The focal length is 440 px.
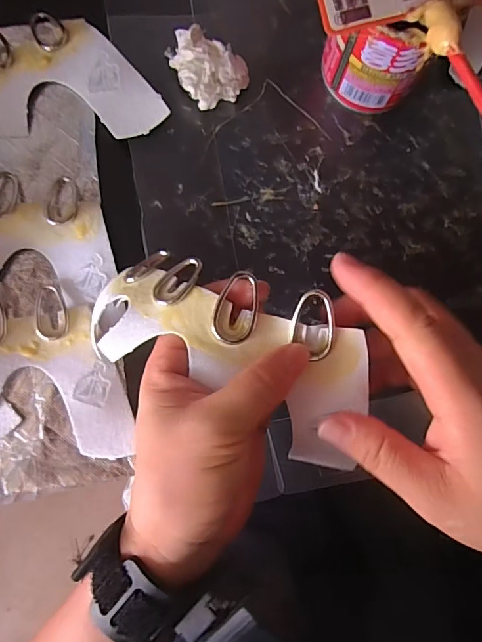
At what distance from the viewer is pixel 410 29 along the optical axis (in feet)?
0.720

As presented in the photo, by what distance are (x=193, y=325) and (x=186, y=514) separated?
0.262 feet

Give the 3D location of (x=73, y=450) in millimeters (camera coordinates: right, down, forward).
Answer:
(-103, 80, 271)

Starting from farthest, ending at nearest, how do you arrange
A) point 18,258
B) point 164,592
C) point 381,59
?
point 18,258 > point 381,59 > point 164,592

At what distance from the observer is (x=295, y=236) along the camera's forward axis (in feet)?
0.926

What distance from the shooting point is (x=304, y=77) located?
0.291m

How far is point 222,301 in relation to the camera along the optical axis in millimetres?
202

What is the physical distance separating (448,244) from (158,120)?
0.650 ft

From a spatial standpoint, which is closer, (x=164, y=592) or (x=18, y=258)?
(x=164, y=592)

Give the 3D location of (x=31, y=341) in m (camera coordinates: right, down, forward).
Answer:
(-0.128, 0.013, 0.269)

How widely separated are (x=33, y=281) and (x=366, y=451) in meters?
0.221

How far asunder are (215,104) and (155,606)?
0.895 feet

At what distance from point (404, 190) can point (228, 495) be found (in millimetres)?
219

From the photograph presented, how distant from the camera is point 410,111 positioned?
0.955ft

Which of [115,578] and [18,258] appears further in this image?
[18,258]

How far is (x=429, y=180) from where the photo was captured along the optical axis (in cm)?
28.5

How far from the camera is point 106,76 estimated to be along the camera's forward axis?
0.274 metres

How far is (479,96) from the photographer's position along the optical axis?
19.8 centimetres

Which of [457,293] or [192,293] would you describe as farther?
[457,293]

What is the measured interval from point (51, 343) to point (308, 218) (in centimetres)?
17.9

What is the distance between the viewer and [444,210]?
284 mm

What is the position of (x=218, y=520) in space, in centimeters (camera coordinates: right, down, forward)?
(-0.9, 8.3, 18.2)

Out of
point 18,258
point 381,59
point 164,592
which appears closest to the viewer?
point 164,592
